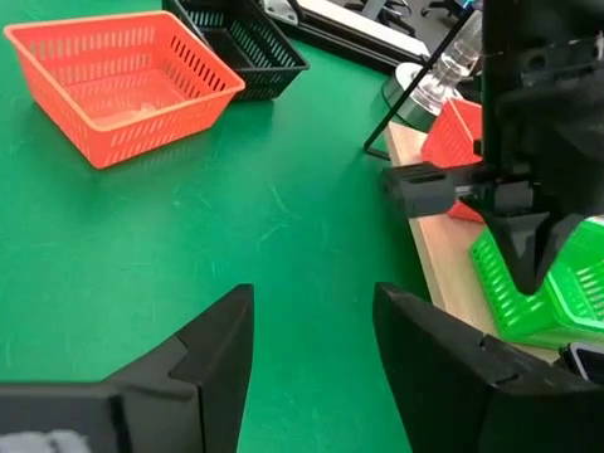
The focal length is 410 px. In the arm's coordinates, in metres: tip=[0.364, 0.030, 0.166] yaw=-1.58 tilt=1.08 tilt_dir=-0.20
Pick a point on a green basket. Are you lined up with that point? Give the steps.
Green basket: at (603, 301)
Where the gripper would land if lowered straight down: (188, 438)
Error right in the picture ≈ 0.339 m
Error up in the picture ≈ 0.124 m
Picture right, in the arm's axes = (cos(yaw), sin(yaw)) = (cos(-1.58), sin(-1.58)) = (-0.009, -1.000)
Picture up, in the arm's axes = (-sin(yaw), cos(yaw)) = (1.000, -0.009)
Move = error right · picture right + error up · picture up = 0.339 · (-0.009, -1.000) + 0.124 · (1.000, -0.009) = (0.121, -0.340) m
New position = tip + move = (0.364, 0.030) + (0.121, -0.340) = (0.485, -0.310) m
Distance to move = √(0.121² + (-0.340)²) = 0.361 m
Lined up (within 0.02 m)? 0.361 ≥ 0.02, so no
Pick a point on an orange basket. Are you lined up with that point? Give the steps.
Orange basket: at (134, 87)
Where the gripper would land if lowered straight down: (188, 438)
Error right in the picture ≈ -0.094 m
Error up in the picture ≈ 0.290 m
Picture right, in the arm's axes = (cos(yaw), sin(yaw)) = (cos(-1.58), sin(-1.58)) = (-0.009, -1.000)
Picture up, in the arm's axes = (-sin(yaw), cos(yaw)) = (1.000, -0.009)
Move = error right · picture right + error up · picture up = -0.094 · (-0.009, -1.000) + 0.290 · (1.000, -0.009) = (0.291, 0.091) m
New position = tip + move = (0.364, 0.030) + (0.291, 0.091) = (0.655, 0.121) m
Distance to move = √(0.291² + 0.091²) = 0.305 m
Lined up (within 0.02 m)? 0.305 ≥ 0.02, so no
